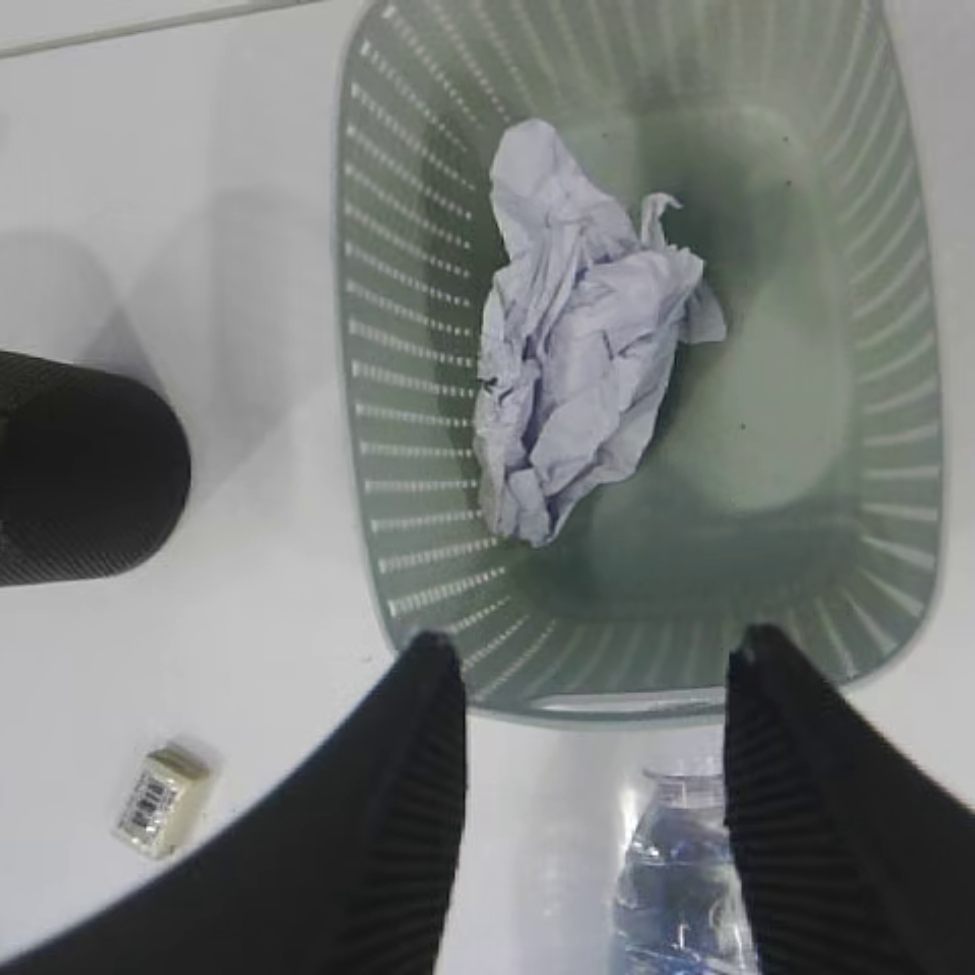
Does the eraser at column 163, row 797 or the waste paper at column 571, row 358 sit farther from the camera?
The eraser.

